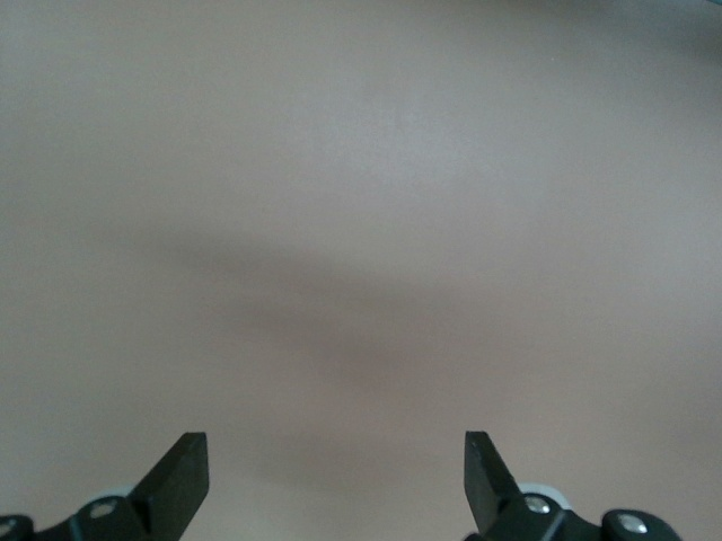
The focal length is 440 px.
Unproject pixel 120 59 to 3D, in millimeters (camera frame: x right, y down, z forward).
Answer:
(-275, -244, 488)

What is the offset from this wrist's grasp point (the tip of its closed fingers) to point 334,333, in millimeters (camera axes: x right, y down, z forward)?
(-27, 10, 385)

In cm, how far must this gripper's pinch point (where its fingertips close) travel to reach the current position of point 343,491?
48.5

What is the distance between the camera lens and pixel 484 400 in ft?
1.871

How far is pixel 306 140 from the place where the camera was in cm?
50.8

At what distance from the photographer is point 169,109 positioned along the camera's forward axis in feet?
1.635

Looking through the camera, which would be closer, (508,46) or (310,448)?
(508,46)

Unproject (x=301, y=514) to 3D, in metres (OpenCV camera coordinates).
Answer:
(-0.086, 0.328, 0.595)

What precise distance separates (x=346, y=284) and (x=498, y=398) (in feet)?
0.817

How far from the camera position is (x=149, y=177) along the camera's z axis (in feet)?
1.677

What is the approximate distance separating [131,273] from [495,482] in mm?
528

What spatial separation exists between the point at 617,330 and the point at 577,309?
0.206ft

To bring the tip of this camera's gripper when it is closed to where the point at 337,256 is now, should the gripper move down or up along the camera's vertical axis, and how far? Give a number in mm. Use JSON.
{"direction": "up", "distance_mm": 85}

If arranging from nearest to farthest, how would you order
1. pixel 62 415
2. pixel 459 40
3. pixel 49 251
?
pixel 459 40
pixel 49 251
pixel 62 415

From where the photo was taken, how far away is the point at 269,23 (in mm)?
484

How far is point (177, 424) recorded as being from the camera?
0.567 m

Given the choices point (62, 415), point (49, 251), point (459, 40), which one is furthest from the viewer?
point (62, 415)

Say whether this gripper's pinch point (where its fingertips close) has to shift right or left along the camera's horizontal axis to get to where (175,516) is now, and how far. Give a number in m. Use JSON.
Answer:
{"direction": "left", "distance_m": 0.045}

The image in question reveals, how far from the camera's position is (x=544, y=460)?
58.8 cm

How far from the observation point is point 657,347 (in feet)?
1.847

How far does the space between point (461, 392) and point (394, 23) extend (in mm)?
453

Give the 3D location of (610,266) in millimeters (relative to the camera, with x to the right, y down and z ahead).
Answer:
(308, -11, 543)

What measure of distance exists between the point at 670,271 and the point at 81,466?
31.63 inches

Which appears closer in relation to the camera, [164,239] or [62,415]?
[164,239]

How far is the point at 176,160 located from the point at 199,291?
157 millimetres

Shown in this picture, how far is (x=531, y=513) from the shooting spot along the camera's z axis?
0.100 meters
